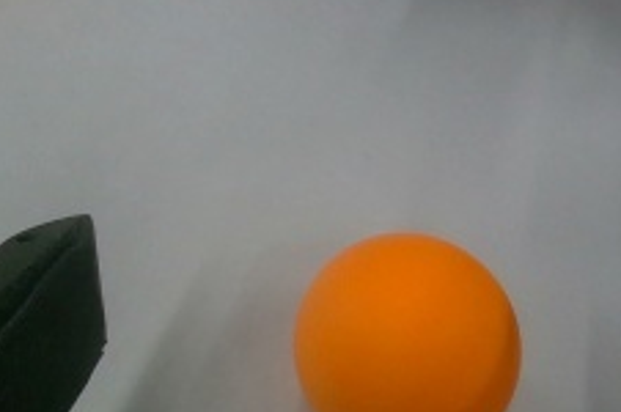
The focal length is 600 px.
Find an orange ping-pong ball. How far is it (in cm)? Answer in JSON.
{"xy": [405, 330], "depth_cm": 9.5}
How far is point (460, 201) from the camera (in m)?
0.161
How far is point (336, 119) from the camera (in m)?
0.174
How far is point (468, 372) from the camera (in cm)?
9.5
